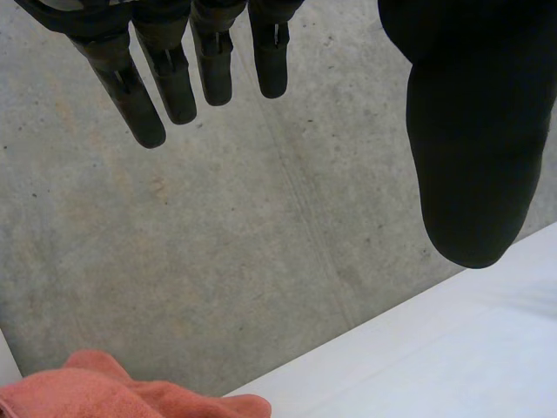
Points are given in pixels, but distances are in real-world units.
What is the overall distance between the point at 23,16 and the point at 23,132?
0.20m

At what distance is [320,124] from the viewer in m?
0.70

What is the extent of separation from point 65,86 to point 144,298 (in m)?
0.40

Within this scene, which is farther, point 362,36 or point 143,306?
point 362,36

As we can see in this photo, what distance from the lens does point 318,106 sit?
0.70 meters

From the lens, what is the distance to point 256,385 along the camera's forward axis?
0.63 metres

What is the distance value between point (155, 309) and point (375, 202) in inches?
19.01

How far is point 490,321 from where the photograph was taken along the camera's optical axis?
1.715 ft

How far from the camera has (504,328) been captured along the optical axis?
1.615 ft

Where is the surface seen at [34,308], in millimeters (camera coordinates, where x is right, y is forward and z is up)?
(-420, 581, -166)

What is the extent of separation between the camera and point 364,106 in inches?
28.45

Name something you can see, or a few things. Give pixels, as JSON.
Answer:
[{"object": "orange cloth", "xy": [104, 392]}]

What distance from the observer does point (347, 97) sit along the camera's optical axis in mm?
715

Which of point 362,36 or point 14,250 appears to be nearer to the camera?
point 14,250

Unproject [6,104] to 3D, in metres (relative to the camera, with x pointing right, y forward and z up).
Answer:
(-0.467, 0.580, 0.183)

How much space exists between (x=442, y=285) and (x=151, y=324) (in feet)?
1.94

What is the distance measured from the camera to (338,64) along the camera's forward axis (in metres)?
0.71
